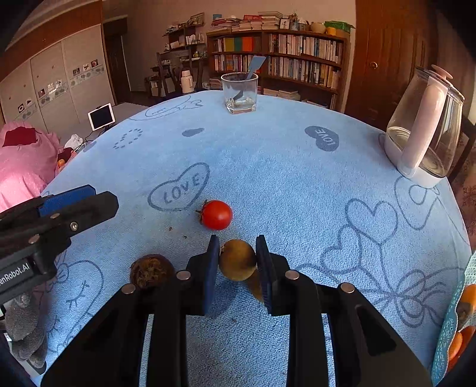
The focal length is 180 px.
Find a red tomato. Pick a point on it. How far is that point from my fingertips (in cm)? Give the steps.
Where the fingertips would meet: pixel (237, 245), depth: about 12.9 cm
Red tomato: pixel (217, 214), depth: about 15.4 cm
Ahead = object depth - fingertip depth = 15.4 - 12.9 = 2.5 cm
Right of the fingertips: about -1.7 cm
Down from the fingertips: about -2.0 cm
Straight-line distance = sqrt(ahead^2 + right^2 + down^2) = sqrt(2.5^2 + (-1.7)^2 + (-2.0)^2) = 3.6 cm
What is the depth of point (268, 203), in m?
0.183
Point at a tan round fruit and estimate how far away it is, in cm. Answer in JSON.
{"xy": [237, 262], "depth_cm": 11.3}
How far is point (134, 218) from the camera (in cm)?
17.5
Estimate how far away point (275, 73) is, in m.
1.555
